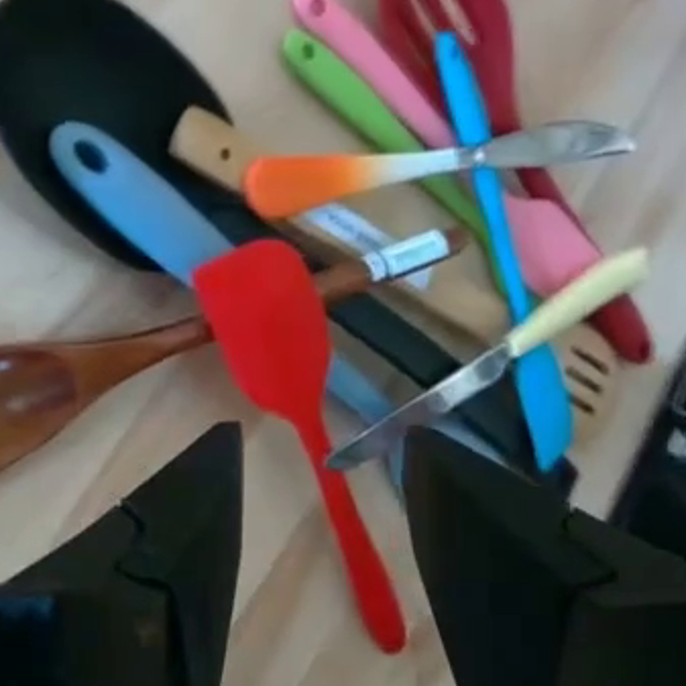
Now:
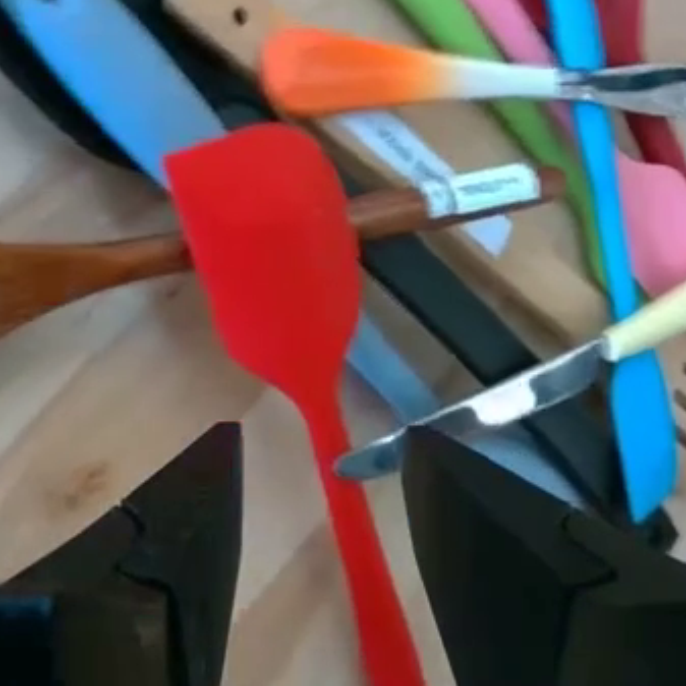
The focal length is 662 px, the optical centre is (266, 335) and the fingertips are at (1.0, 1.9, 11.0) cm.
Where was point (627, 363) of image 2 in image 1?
[527, 356]
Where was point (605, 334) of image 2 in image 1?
[507, 339]
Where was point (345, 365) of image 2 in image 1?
[324, 392]
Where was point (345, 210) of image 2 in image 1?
[314, 287]
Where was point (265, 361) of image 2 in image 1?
[270, 399]
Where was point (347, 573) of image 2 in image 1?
[337, 535]
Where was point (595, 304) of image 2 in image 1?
[498, 310]
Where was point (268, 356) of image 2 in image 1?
[271, 395]
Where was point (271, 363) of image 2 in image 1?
[274, 400]
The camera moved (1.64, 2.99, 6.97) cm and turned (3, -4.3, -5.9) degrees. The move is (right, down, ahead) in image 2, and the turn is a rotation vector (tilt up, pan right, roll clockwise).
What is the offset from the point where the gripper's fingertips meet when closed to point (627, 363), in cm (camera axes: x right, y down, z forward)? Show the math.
Match in image 1: (527, 356)
Lens distortion: small
With the camera's turn undone = (527, 356) rotated by (-3, 4.3, 5.9) degrees = (582, 422)
Parallax in y = 422 − 363 = 59 px
Pixels from centre = 422 − 335 = 87 px
Depth = (focal length × move down − pixels from centre × move ahead) ÷ parallax = (662 × 2.99 − 87 × 6.97) ÷ 59 = (1979.38 − 606.39) ÷ 59 = 1372.99 ÷ 59 = 23.3 cm
Right of the camera ≈ 12.9 cm
Down from the camera ≈ 1.0 cm
From the fingertips = (right, down, depth) − fingertips = (12.9, 1.0, 23.3) − (1.0, 1.9, 11.0) = (11.9, -0.9, 12.3) cm
Between the fingers? no
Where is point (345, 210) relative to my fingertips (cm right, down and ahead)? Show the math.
Match in image 1: (314, 287)
Lens distortion: small
With the camera's turn undone = (314, 287) rotated by (-3, 4.3, 5.9) degrees = (367, 329)
Parallax in y = 329 − 210 = 119 px
Pixels from centre = 329 − 335 = -6 px
Depth = (focal length × move down − pixels from centre × move ahead) ÷ parallax = (662 × 2.99 − (-6) × 6.97) ÷ 119 = (1979.38 − (-41.82)) ÷ 119 = 2021.2 ÷ 119 = 17.0 cm
Right of the camera = (x − centre x) × depth ÷ focal length = (345 − 266) × 17.0 ÷ 662 = 2.0 cm
Down from the camera = (y − centre y) × depth ÷ focal length = (210 − 335) × 17.0 ÷ 662 = -3.2 cm
From the fingertips = (right, down, depth) − fingertips = (2.0, -3.2, 17.0) − (1.0, 1.9, 11.0) = (1.0, -5.1, 6.0) cm
Between the fingers? no
